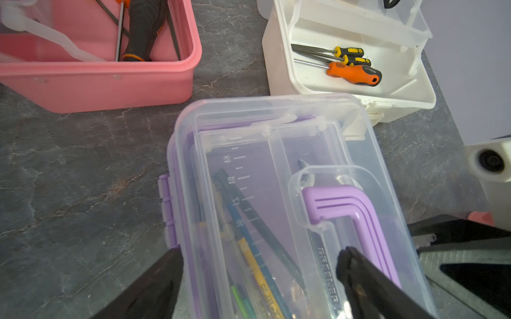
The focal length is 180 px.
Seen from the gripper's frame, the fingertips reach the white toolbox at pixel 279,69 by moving 28 mm to the right, 78 mm up and 189 mm forward.
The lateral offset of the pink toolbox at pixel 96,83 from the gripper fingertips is 133 mm to the left.
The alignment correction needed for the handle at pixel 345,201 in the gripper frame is 56 mm to the right and 12 mm up.
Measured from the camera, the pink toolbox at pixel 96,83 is 147 mm away.
